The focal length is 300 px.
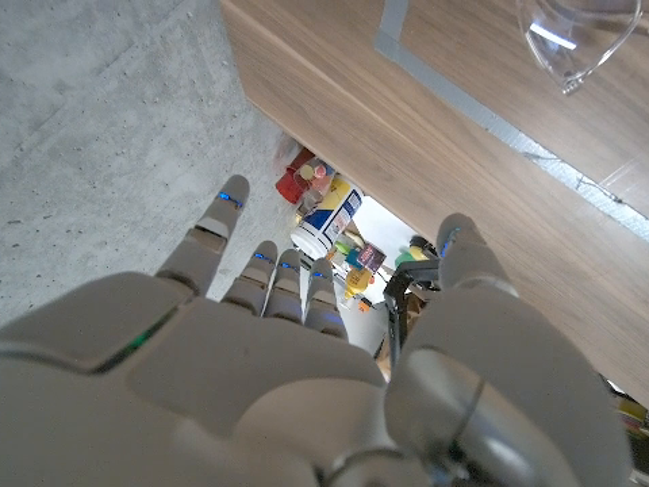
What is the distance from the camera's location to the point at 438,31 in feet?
0.742

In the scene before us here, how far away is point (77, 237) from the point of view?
1.381 ft

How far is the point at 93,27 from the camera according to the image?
296 mm

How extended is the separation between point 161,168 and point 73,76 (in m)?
0.175

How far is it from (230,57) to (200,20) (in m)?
0.075

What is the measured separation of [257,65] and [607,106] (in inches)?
15.37

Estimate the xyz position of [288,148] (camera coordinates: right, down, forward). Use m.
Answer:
(-0.095, -0.238, 0.825)

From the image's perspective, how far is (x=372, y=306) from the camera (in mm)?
2146

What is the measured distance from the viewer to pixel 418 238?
807 mm

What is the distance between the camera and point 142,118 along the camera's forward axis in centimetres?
39.6

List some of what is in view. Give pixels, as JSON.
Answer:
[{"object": "glasses", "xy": [580, 31]}]

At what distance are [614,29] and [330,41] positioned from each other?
0.225 meters

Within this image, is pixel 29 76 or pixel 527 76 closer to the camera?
pixel 527 76

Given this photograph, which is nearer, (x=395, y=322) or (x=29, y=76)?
(x=29, y=76)

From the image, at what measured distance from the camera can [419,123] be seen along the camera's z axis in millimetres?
308

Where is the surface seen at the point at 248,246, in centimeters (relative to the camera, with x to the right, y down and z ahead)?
(-25.6, 1.2, 103.2)

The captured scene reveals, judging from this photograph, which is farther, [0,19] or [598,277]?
[598,277]

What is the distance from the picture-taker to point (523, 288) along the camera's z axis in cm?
41.0
